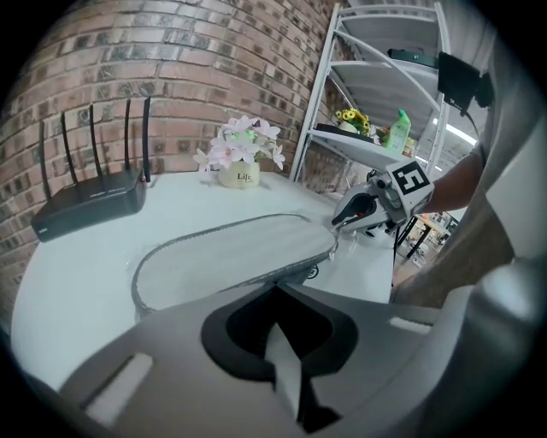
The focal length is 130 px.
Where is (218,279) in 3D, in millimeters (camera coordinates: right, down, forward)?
(-60, 69, 126)

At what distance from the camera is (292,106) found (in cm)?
51.7

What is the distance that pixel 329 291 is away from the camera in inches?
5.66

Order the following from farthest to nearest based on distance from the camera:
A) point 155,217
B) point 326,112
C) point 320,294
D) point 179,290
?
point 326,112 → point 155,217 → point 179,290 → point 320,294

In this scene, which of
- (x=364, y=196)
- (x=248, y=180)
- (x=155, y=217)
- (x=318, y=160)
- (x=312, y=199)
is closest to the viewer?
(x=155, y=217)

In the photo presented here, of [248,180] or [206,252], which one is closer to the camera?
[206,252]

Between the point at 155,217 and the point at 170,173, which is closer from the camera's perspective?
the point at 155,217

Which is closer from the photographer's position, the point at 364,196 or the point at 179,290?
the point at 179,290

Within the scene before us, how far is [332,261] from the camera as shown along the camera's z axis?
0.194 metres

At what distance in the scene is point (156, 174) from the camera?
0.332m

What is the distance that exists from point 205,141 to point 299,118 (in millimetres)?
499

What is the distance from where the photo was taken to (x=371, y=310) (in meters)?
0.051

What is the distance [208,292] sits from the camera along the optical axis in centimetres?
12.2

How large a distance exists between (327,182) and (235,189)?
3.539 ft

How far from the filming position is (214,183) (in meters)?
0.357

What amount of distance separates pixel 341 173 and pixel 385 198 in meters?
1.311

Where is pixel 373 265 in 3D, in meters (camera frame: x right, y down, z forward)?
(0.190, 0.094, 0.200)

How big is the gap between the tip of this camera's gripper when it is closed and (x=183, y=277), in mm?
106

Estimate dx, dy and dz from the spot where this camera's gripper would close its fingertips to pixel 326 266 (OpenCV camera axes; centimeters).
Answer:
(7.3, 2.3, 7.1)

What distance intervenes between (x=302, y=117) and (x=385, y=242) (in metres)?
0.701

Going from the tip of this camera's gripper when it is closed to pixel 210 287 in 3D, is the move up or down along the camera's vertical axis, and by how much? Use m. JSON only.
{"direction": "down", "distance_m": 0.025}

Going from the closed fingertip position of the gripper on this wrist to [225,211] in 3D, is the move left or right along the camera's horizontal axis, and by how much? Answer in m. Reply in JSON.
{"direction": "left", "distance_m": 0.103}

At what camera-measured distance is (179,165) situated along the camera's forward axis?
0.370m

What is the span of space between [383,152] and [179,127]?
72.2 centimetres

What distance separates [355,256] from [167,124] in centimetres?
60.4

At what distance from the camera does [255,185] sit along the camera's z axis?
0.390 meters

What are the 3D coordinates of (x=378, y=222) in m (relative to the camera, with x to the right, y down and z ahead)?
(0.193, 0.012, 0.198)
